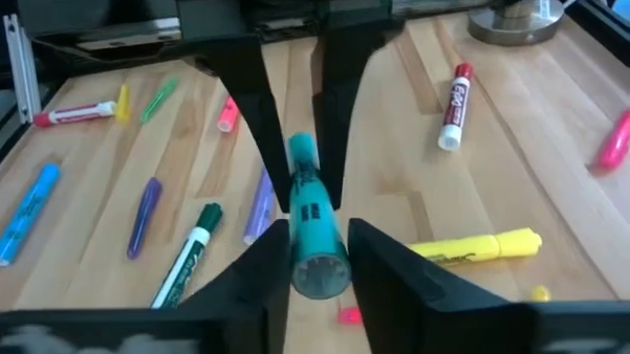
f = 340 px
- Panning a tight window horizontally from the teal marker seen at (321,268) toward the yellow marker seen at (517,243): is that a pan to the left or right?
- right
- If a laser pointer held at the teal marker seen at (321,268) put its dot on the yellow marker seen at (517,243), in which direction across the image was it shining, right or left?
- right
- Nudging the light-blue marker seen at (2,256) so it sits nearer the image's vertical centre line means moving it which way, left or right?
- right
